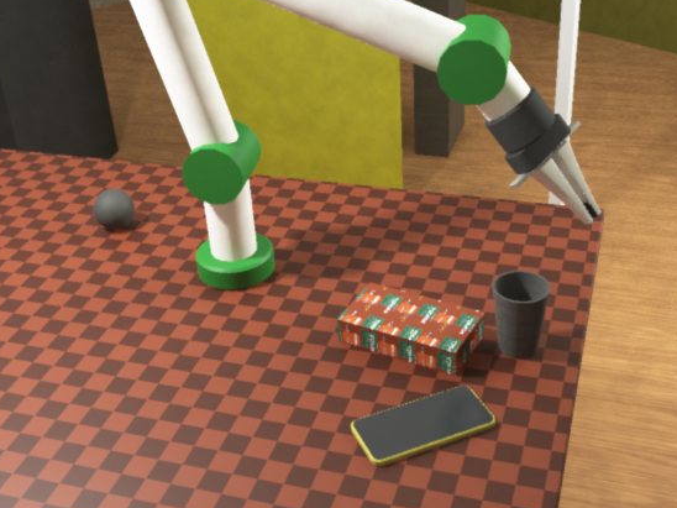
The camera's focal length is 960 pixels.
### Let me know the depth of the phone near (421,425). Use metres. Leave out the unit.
1.06

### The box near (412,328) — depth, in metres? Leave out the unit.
1.17

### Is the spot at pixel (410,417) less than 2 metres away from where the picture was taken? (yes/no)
Yes

